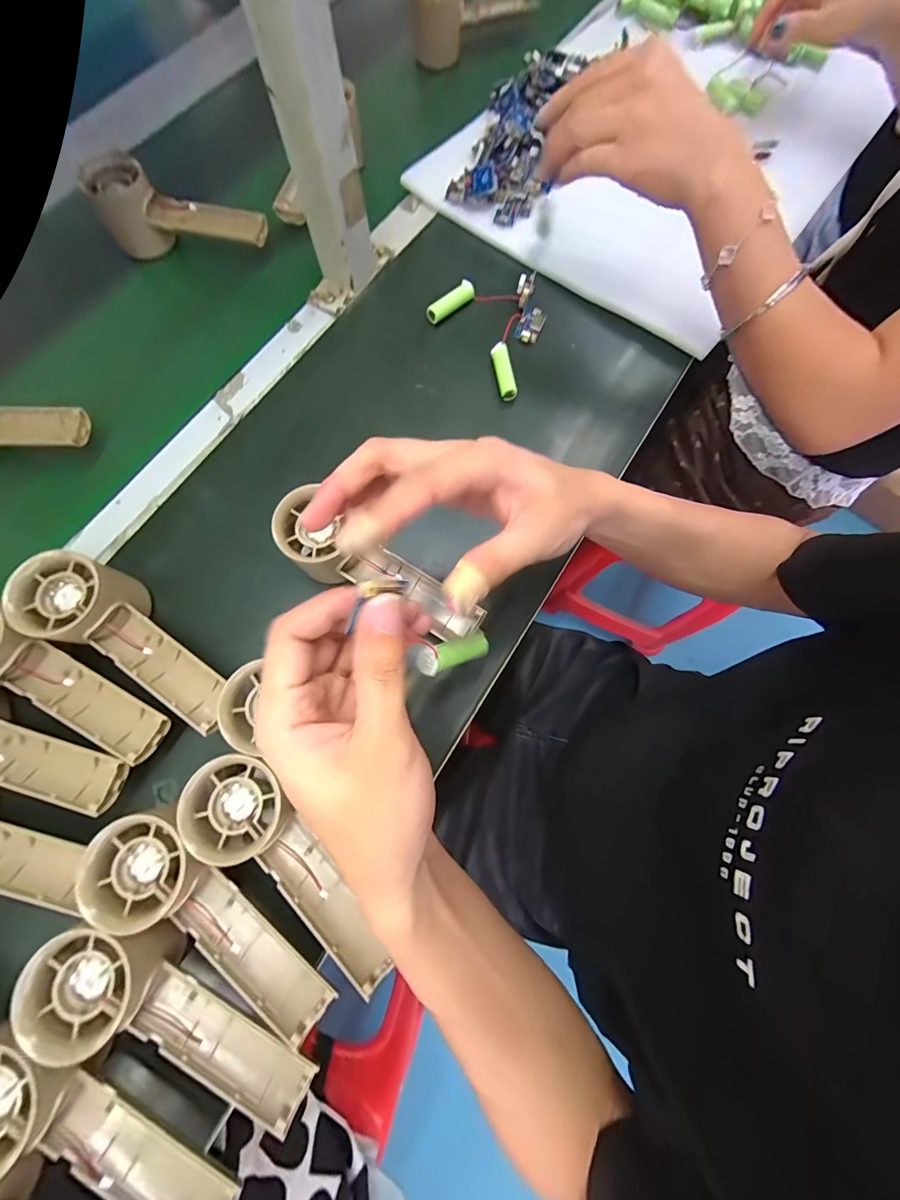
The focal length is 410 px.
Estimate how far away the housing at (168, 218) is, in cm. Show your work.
Endpoints: (82, 167), (263, 247)
Real size ≈ 18.7 cm
Apparent size = √((263 − 82)² + (247 − 167)²) = 198 px
Depth = focal length × real size / apparent size = 410 × 18.7 / 198 = 38.7 cm
